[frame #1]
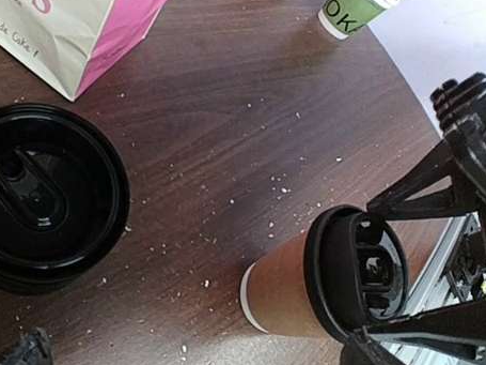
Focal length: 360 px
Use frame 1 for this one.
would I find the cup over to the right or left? Right
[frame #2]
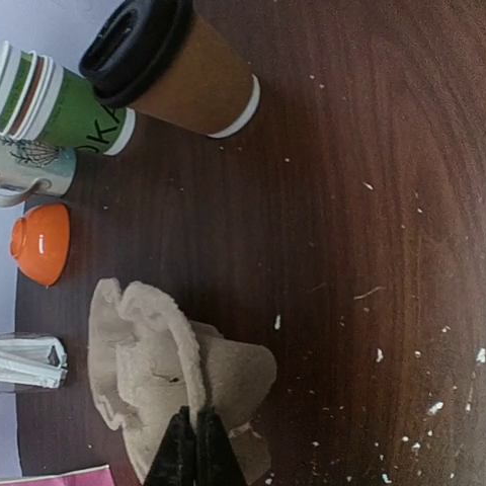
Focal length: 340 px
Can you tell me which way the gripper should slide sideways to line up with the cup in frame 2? Left
